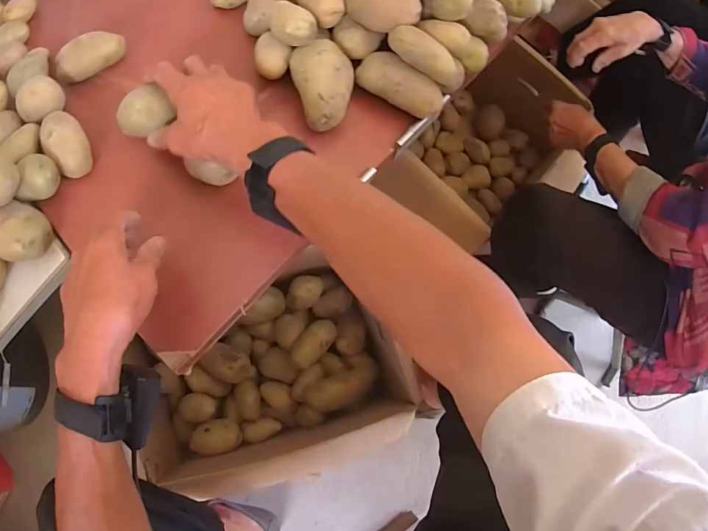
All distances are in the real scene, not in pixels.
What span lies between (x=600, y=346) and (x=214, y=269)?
2.891 ft

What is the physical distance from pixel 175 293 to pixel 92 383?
6.85 inches

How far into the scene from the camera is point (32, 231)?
386 mm

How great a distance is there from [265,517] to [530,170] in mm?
923

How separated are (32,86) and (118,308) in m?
0.320

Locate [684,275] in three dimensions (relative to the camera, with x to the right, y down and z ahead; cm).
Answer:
(48.5, 2.7, 53.2)

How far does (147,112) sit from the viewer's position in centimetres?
41.3

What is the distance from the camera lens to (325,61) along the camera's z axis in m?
0.461

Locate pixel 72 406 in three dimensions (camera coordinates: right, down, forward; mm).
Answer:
(-201, 108, 268)

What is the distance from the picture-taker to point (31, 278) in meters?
0.418

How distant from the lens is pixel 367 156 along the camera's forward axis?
0.498 m

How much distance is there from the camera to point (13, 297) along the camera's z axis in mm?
407

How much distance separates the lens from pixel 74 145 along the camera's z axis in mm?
421

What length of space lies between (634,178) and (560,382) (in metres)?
0.433

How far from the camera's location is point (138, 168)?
450mm

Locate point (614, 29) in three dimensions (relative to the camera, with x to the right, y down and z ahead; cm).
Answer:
(38.8, -33.3, 51.1)

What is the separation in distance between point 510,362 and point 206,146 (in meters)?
0.309

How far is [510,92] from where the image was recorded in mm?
991
